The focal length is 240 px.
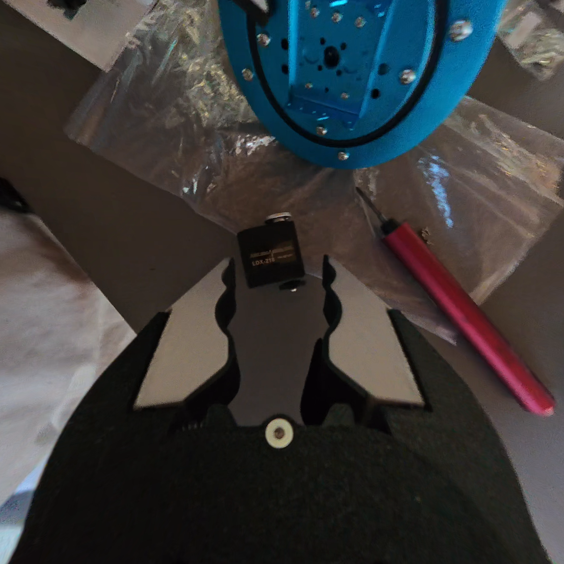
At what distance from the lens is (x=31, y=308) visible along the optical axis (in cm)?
15.6

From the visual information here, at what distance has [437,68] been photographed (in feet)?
0.317

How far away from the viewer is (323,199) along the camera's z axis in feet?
0.578

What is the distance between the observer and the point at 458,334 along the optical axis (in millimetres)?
176

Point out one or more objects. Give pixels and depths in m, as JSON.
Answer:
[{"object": "pink screwdriver", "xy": [467, 317], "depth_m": 0.160}, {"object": "small black motor block", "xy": [271, 259], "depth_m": 0.159}]

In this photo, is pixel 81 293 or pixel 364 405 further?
pixel 81 293

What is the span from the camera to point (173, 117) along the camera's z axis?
17.5 cm

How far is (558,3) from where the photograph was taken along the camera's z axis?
17.3 centimetres

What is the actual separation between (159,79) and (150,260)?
13.3cm

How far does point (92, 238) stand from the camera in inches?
7.01

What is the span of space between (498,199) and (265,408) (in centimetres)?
23.3

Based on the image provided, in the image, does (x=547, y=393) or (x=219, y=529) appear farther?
(x=547, y=393)

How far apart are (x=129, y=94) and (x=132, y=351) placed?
7.88 inches

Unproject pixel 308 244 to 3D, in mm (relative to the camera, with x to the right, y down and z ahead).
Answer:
(20, -28, 177)

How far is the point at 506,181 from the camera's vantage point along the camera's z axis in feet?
0.573

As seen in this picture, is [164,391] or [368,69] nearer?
[164,391]

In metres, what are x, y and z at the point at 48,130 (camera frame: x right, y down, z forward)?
(-0.174, -0.113, 0.176)

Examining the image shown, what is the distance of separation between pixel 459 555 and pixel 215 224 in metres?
0.182
